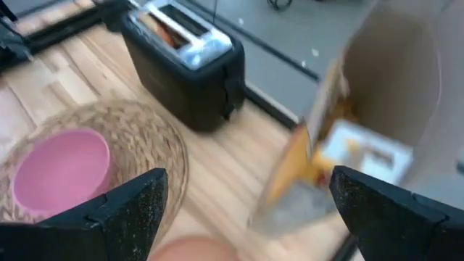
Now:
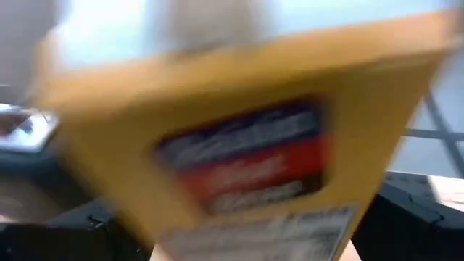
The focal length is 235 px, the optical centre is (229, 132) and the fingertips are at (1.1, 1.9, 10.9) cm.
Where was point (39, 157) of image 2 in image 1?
[195, 74]
